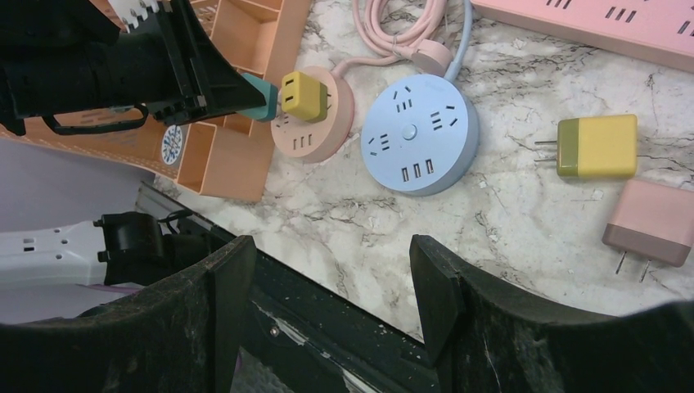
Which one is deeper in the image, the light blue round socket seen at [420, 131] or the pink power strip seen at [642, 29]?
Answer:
The light blue round socket
